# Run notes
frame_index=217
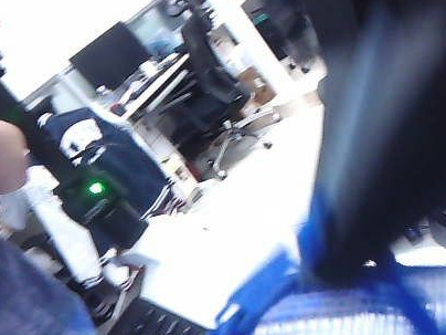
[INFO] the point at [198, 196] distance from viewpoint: 3.5 m
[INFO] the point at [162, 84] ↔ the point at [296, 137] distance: 1.1 m
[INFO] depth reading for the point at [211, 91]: 3.5 m
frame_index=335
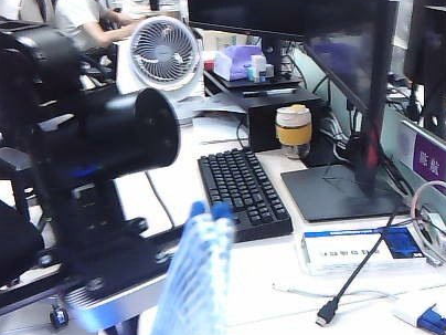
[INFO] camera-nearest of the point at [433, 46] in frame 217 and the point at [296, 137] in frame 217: the point at [433, 46] in frame 217
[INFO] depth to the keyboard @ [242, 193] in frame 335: 1.0 m
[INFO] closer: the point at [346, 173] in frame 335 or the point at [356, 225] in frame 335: the point at [356, 225] in frame 335
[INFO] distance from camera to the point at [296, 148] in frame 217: 3.0 m
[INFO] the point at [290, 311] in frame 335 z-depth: 0.7 m
